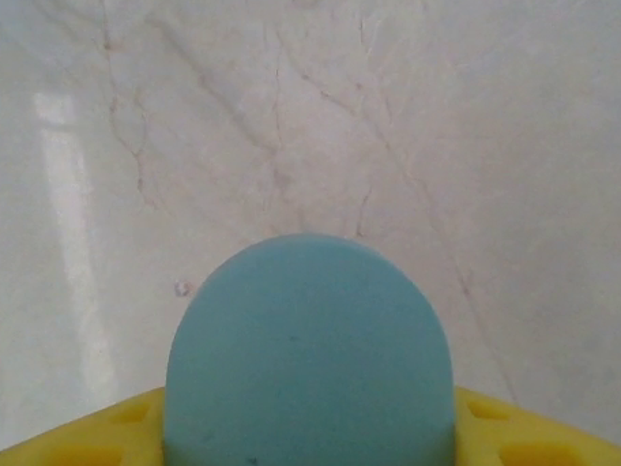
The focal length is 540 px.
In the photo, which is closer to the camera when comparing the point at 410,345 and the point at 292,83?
the point at 410,345

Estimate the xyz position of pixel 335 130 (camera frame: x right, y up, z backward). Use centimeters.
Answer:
(0.8, 3.5, -18.0)

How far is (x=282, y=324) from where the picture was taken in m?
0.073

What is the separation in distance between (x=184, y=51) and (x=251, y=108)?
31mm

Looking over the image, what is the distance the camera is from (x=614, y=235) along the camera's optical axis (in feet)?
0.576

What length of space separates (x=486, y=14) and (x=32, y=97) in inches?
6.29

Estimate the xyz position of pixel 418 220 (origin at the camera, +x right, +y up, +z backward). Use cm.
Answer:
(3.6, 0.4, -17.8)

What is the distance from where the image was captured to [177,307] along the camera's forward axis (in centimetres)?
17.9

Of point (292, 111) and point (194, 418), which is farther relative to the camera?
point (292, 111)

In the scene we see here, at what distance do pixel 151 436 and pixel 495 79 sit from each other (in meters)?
0.156

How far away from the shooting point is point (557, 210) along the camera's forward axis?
17.6 centimetres

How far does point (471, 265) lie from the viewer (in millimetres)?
177

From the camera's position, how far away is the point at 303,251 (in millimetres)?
74

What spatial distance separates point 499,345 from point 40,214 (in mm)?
160

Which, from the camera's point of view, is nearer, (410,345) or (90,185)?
(410,345)

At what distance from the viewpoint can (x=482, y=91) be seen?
7.03 inches

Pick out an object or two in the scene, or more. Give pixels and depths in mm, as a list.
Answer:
- charging case (309,382): 72 mm

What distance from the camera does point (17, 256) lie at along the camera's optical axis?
18.2 cm
